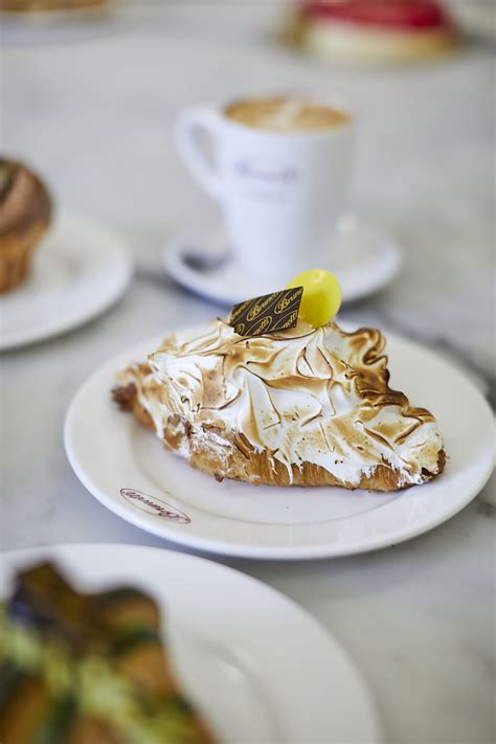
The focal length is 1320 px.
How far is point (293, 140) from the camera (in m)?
0.76
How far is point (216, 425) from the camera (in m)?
0.58
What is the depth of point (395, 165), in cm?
104.1
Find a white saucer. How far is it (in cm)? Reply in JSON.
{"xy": [234, 284], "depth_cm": 79.3}
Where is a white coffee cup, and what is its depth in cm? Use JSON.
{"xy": [272, 184], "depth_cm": 77.8}
